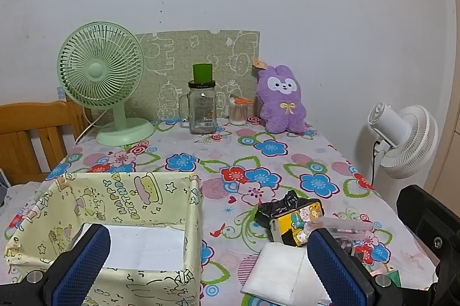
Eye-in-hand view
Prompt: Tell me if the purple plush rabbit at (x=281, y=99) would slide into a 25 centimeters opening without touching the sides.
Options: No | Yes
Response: Yes

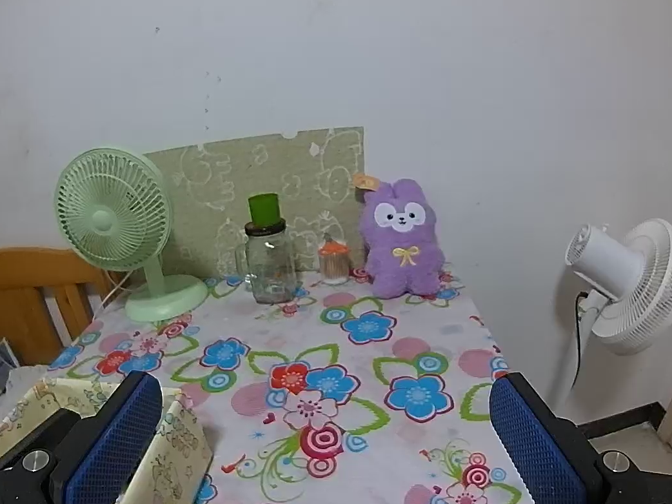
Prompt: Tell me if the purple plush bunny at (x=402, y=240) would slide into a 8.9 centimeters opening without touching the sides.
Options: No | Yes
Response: No

